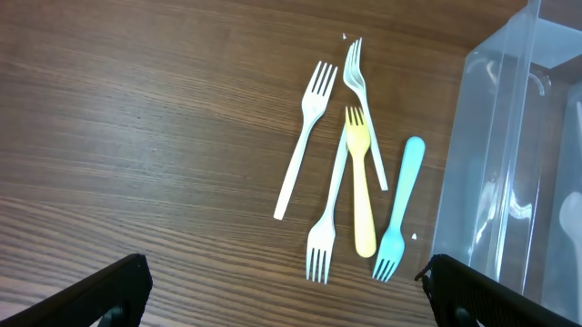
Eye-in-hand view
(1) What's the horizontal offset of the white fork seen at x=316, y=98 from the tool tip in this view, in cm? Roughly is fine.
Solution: Right by 3 centimeters
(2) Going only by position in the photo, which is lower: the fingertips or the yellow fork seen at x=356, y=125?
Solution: The fingertips
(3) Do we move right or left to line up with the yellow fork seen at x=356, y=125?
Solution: Right
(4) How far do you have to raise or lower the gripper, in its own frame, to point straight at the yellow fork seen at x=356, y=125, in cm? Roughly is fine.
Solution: Down by 3 centimeters
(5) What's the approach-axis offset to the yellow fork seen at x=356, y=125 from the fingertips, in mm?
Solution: 231 millimeters
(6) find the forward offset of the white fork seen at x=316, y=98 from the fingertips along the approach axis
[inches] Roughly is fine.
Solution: 10 inches
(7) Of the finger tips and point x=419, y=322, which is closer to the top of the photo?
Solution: The finger tips
